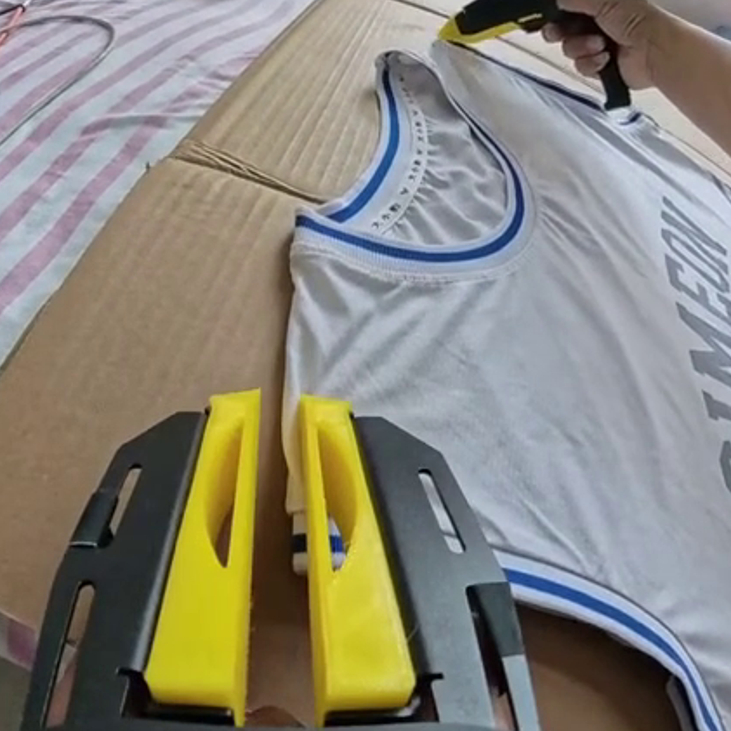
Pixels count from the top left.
- Range to pixel <641, 518> (m)? Leave out the unit.
= 0.303
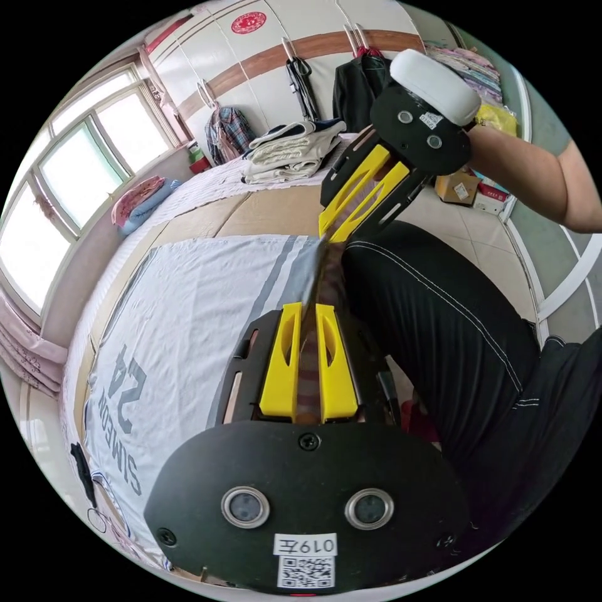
- Range to pixel <197, 419> (m)? Leave out the unit.
= 0.215
